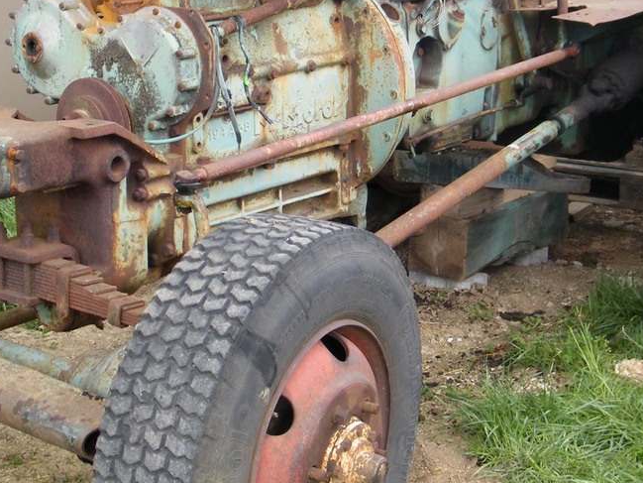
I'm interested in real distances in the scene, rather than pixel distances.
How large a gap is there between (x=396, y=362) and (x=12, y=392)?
31.1 inches

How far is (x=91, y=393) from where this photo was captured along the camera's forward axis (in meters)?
2.61

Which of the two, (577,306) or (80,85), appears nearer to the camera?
(80,85)

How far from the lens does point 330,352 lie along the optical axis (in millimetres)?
2615

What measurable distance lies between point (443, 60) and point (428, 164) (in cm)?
41

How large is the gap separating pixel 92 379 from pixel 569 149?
2.62m

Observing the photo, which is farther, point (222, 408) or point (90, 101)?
point (90, 101)

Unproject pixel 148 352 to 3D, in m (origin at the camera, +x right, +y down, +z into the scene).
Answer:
(-0.31, 0.20, 2.28)

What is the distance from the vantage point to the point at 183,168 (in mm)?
3080

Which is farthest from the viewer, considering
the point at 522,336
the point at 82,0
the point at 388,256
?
the point at 522,336

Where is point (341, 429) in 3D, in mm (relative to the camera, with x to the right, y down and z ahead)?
(40, 370, 2530)

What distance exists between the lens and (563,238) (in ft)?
16.7

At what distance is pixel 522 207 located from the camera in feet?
15.2

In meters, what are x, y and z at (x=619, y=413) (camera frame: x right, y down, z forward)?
(0.83, 0.47, 3.51)

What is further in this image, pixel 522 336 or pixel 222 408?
pixel 522 336

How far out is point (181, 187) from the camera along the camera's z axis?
10.2 feet

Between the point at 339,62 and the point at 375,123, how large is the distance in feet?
0.80

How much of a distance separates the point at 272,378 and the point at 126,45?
3.52 feet

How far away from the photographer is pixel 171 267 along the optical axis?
3314mm

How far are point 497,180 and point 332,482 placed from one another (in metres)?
2.17

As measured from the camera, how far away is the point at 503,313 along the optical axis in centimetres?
449

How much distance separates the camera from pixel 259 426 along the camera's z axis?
2320 millimetres

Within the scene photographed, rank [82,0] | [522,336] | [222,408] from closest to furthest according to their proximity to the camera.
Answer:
1. [222,408]
2. [82,0]
3. [522,336]
